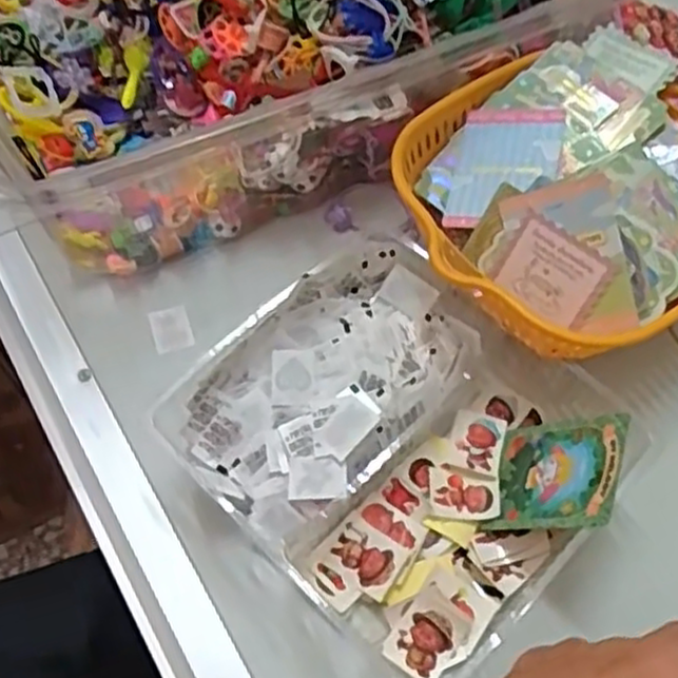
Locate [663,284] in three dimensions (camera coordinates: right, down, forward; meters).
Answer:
(0.182, -0.031, 0.434)

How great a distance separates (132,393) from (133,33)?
0.856ft

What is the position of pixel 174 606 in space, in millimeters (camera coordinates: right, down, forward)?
(-100, 163, 477)

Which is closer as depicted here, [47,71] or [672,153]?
[672,153]

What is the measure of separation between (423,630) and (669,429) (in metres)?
0.208

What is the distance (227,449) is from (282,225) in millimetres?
182

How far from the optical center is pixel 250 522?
1.381 feet

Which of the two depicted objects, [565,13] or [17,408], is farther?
[17,408]

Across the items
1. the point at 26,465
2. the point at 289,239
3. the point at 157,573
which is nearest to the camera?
the point at 157,573

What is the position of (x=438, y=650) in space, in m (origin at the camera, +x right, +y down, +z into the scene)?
(0.051, 0.160, 0.399)

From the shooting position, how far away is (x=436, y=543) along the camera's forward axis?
42.3 cm

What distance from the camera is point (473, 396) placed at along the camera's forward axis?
1.543ft

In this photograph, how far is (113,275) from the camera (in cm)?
51.7

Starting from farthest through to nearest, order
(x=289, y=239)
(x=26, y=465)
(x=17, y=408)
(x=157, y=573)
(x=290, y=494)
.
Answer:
(x=26, y=465), (x=17, y=408), (x=289, y=239), (x=157, y=573), (x=290, y=494)

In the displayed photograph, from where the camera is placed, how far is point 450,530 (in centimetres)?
42.6

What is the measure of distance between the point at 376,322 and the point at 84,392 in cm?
18.6

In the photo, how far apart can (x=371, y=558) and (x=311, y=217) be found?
0.249 metres

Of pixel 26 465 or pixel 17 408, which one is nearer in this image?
pixel 17 408

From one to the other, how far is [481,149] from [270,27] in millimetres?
166

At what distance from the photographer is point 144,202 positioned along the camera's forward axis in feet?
1.786

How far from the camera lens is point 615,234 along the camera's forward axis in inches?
16.73

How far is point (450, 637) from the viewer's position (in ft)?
1.313

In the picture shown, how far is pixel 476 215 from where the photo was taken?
476 mm
